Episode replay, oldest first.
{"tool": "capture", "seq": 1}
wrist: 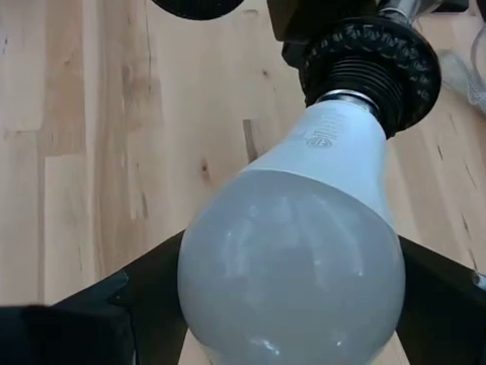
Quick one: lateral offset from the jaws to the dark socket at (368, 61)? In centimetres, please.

right 4.4 centimeters

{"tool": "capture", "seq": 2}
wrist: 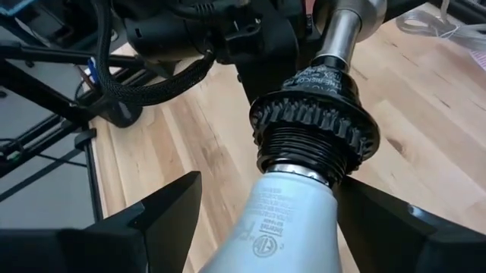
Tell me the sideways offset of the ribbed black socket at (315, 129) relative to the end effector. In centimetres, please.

right 1.6 centimeters

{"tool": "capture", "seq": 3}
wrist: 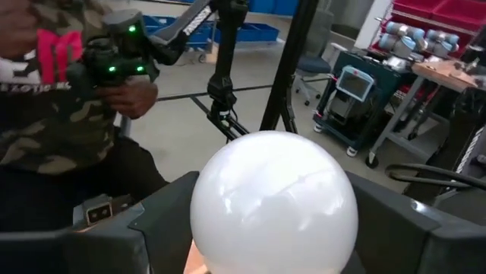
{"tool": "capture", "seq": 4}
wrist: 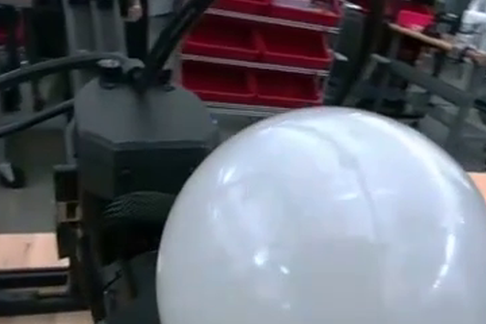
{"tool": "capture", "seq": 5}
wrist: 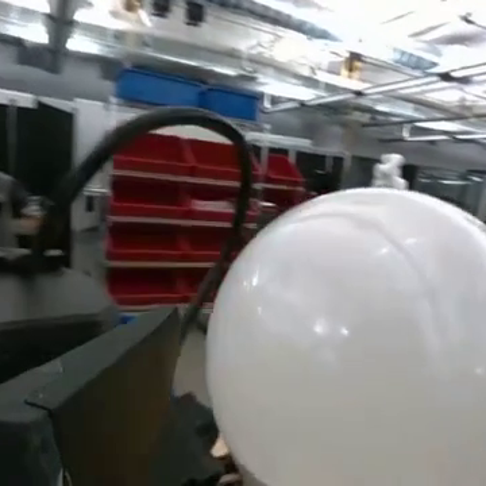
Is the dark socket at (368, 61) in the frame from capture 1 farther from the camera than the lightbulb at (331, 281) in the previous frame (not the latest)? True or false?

true

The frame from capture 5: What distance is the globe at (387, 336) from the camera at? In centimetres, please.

6.8 centimeters

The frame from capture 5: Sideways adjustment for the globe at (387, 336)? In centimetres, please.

right 0.7 centimeters

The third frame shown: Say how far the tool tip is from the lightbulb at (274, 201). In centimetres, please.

3.4 centimeters

